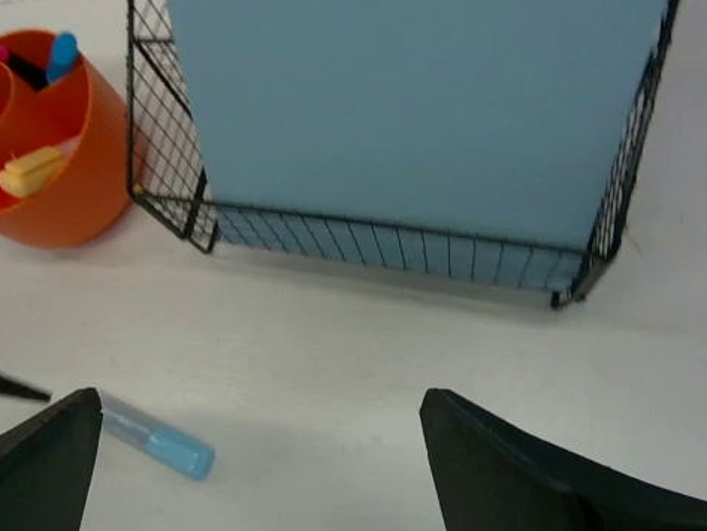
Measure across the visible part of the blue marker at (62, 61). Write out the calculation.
Physical size ~ 3.2 cm
Edges: (58, 80), (69, 33)
Size in the image = sqrt((69 - 58)**2 + (80 - 33)**2) = 48 px
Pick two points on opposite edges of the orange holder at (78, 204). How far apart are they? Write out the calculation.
Physical size ~ 11.7 cm
Edges: (21, 80), (27, 244)
Size in the image = sqrt((27 - 21)**2 + (244 - 80)**2) = 164 px
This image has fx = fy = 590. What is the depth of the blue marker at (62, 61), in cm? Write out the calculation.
Distance = focal length * physical size / size in the image = 590 * 3.2 / 48 = 39.3 cm
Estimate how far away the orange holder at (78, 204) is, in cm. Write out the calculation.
Distance = focal length * physical size / size in the image = 590 * 11.7 / 164 = 42.1 cm
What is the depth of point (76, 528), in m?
0.131
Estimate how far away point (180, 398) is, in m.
0.427
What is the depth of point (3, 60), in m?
0.406
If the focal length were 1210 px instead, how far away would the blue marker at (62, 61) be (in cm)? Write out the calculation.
Distance = focal length * physical size / size in the image = 1210 * 3.2 / 48 = 80.7 cm
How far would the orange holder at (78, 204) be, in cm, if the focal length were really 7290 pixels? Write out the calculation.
Distance = focal length * physical size / size in the image = 7290 * 11.7 / 164 = 520.1 cm
